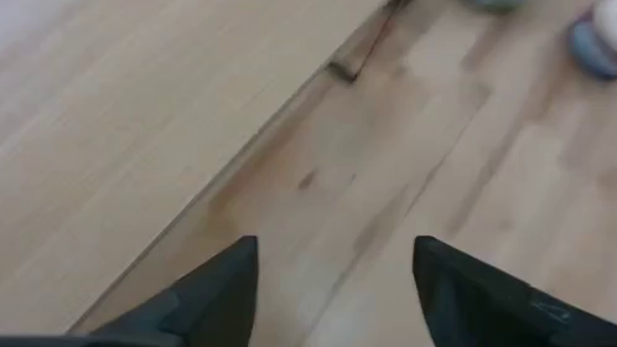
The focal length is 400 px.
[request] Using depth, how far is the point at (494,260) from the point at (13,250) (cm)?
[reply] 33.9
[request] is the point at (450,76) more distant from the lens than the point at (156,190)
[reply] yes
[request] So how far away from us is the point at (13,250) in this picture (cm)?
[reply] 14.5
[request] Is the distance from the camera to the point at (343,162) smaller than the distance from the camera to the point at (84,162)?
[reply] no
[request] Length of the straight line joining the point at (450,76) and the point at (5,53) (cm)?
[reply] 35.4
